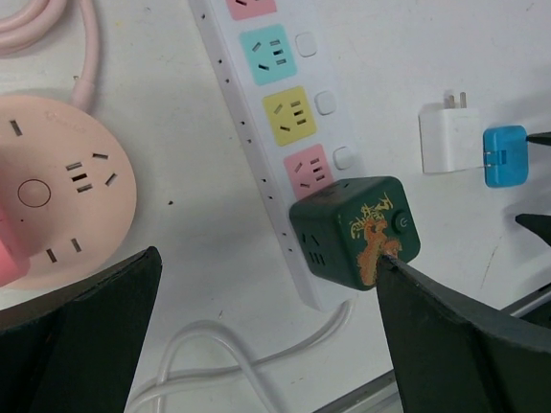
### Which of the white adapter or the green cube at pixel column 355, row 231 could the wrist camera touch with a shorter straight move?
[A] the green cube
[B] the white adapter
[A] the green cube

### If the photo were rotated 180 degrees, would the power strip be to the right or left of the pink round socket?
[A] left
[B] right
[A] left

### From the camera's viewpoint, should the green cube at pixel column 355, row 231 be moved right or left to close the sideways gap to the white adapter?
[A] left
[B] right
[B] right

### Reading the image line by line, starting at the top like a page of text, which of the pink round socket or the power strip comes later?
[A] the power strip
[B] the pink round socket
[B] the pink round socket

### To swap the places of the pink round socket and the green cube at pixel column 355, row 231, which way in the image must the pink round socket move, left or right?
[A] right
[B] left
[A] right

### If you convert top-origin pixel y to y-up coordinates using y' = height - y, which has the larger y', the pink round socket or the power strip?
[A] the pink round socket
[B] the power strip
[B] the power strip

